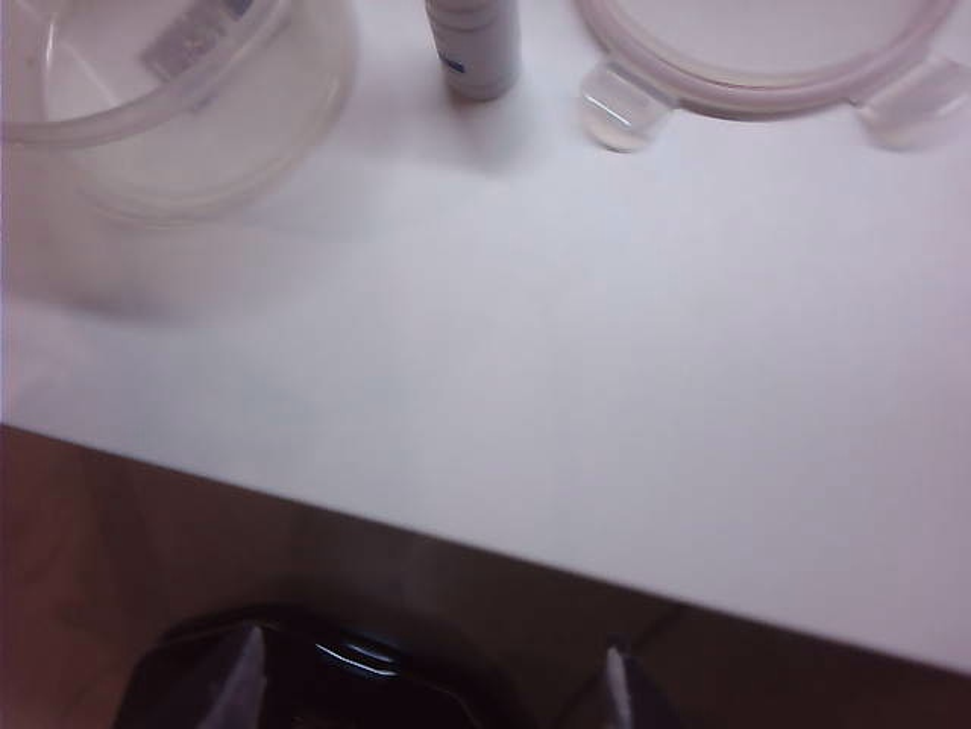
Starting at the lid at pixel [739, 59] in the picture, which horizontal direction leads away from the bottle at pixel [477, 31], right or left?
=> Right
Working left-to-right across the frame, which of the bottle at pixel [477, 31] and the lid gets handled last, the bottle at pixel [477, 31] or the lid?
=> The lid
